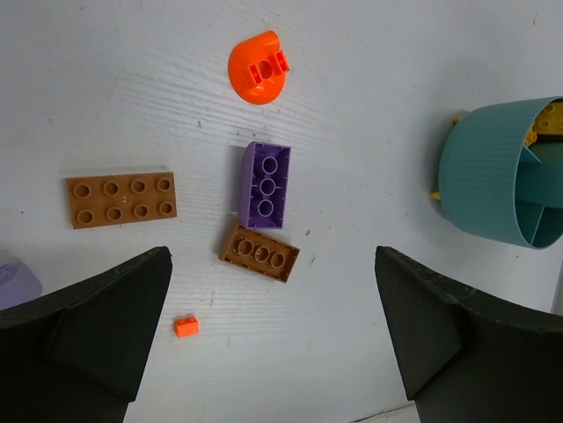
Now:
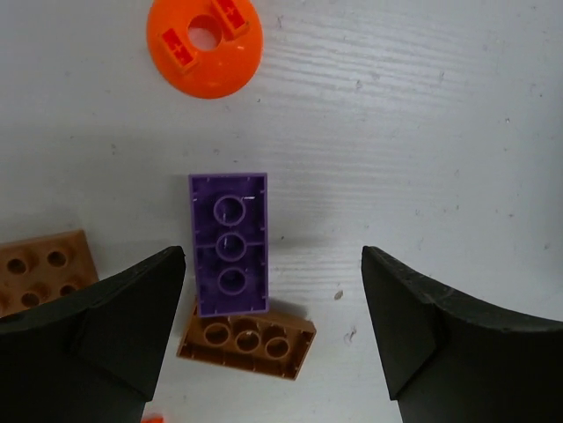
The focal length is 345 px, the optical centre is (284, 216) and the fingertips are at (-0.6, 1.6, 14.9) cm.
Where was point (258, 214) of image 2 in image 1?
[283, 169]
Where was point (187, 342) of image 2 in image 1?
[229, 251]
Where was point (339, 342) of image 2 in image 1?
[306, 264]
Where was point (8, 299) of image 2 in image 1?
[124, 209]
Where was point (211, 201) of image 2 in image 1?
[261, 158]
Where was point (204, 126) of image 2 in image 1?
[249, 119]
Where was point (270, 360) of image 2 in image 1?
[273, 269]
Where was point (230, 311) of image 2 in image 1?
[262, 227]
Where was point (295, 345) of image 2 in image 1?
[287, 259]
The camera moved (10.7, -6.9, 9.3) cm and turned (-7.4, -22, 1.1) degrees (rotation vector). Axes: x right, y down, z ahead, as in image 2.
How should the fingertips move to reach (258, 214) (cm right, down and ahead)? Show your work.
Match in image 1: (283, 169)
Lens distortion: small
Without the rotation = (283, 169) rotated by (7.4, 22, -1.1) degrees = (423, 115)
Disparity in x = 423 - 258 = 165 px
Pixels from centre = 423 - 284 = 139 px
Depth = (focal length * move right - pixels from centre * move ahead) / disparity = (345 * 10.7 - 139 * 9.3) / 165 = (3691.5 - 1292.7) / 165 = 2398.8 / 165 = 14.5 cm
Right of the camera = (x - centre x) * depth / focal length = (258 - 284) * 14.5 / 345 = -1.1 cm
Down from the camera = (y - centre y) * depth / focal length = (214 - 216) * 14.5 / 345 = -0.1 cm
Offset = (right, down, depth) - fingertips = (-1.1, -0.1, 14.5) - (-0.6, 1.6, 14.9) = (-0.5, -1.7, -0.4) cm
Between the fingers? maybe
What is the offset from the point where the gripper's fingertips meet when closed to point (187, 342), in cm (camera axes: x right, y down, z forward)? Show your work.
Match in image 1: (229, 251)
Lens distortion: small
Without the rotation = (229, 251) rotated by (7.4, 22, -1.1) degrees = (364, 206)
Disparity in x = 364 - 187 = 177 px
Pixels from centre = 364 - 284 = 80 px
Depth = (focal length * move right - pixels from centre * move ahead) / disparity = (345 * 10.7 - 80 * 9.3) / 177 = (3691.5 - 744) / 177 = 2947.5 / 177 = 16.7 cm
Right of the camera = (x - centre x) * depth / focal length = (187 - 284) * 16.7 / 345 = -4.7 cm
Down from the camera = (y - centre y) * depth / focal length = (342 - 216) * 16.7 / 345 = 6.1 cm
Offset = (right, down, depth) - fingertips = (-4.7, 6.1, 16.7) - (-0.6, 1.6, 14.9) = (-4.1, 4.5, 1.8) cm
Between the fingers? no
